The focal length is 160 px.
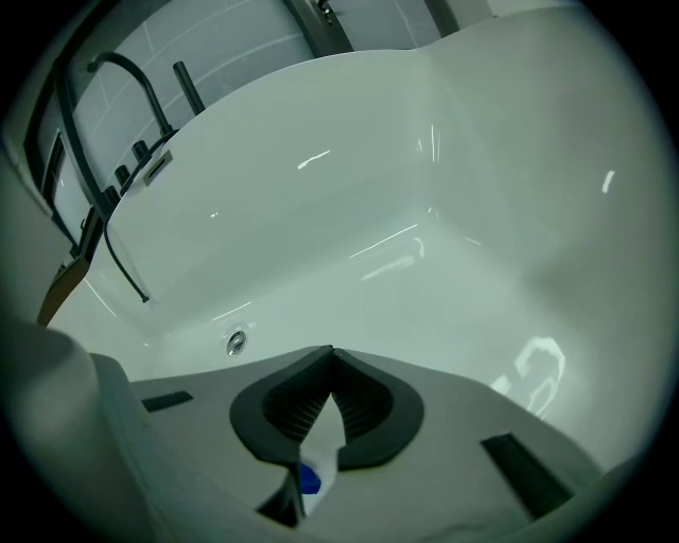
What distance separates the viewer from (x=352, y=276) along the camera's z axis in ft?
1.095

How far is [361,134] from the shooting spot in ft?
0.834

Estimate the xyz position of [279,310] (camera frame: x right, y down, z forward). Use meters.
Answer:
(-0.125, 0.087, 0.332)

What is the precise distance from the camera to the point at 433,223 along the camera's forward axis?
0.325 m

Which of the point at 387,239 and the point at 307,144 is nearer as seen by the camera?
the point at 307,144

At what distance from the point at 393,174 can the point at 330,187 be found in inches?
5.40

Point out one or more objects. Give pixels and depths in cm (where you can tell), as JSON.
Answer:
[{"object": "black faucet", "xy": [127, 64]}, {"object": "drain", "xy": [236, 342], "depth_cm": 30.7}]

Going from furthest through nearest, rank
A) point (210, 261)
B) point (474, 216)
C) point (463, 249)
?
point (210, 261)
point (463, 249)
point (474, 216)

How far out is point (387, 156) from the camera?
0.281 metres

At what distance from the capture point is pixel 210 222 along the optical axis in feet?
0.940

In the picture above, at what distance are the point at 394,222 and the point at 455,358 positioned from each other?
0.296m

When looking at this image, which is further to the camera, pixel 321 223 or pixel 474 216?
pixel 321 223

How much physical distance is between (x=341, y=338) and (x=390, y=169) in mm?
347

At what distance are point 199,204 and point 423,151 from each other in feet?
1.612

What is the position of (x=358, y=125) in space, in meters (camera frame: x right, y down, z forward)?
(0.040, -0.279, 0.245)

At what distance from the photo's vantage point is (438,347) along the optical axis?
20.1 cm

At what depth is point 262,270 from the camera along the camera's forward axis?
1.176 feet

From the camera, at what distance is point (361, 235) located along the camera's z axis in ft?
1.168
